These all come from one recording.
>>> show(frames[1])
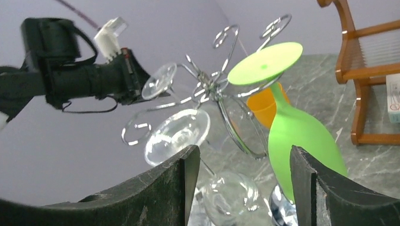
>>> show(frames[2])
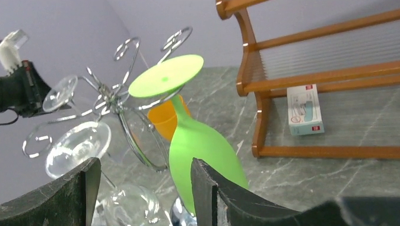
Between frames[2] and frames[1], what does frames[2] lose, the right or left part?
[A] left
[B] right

A

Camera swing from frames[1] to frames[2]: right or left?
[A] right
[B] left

A

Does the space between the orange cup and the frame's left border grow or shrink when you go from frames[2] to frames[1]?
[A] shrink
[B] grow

B

